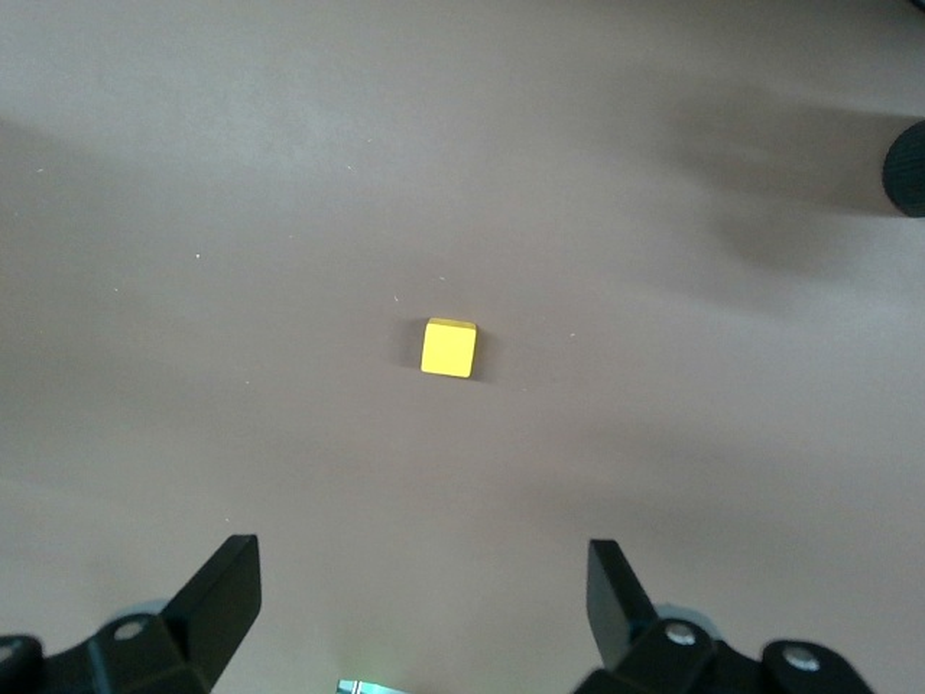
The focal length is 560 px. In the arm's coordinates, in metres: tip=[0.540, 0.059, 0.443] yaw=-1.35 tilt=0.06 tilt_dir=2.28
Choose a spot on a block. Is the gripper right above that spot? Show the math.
Block: pixel (448, 349)
Spot straight below the gripper: (473, 350)
Gap right in the picture ≈ -0.025 m
Gap up in the picture ≈ 0.002 m
Picture right, in the arm's axes = (cos(yaw), sin(yaw)) = (cos(-1.35), sin(-1.35)) = (0.219, -0.976)
Picture up, in the arm's axes = (-sin(yaw), cos(yaw)) = (0.976, 0.219)
Move = gap right * picture right + gap up * picture up = -0.025 * (0.219, -0.976) + 0.002 * (0.976, 0.219) = (-0.004, 0.025) m
Target = tip + move = (0.540, 0.059) + (-0.004, 0.025) = (0.536, 0.084) m
Distance to move = sqrt((-0.004)^2 + 0.025^2) = 0.025 m
Lined up (within 0.02 m)? 0.025 >= 0.02, so no
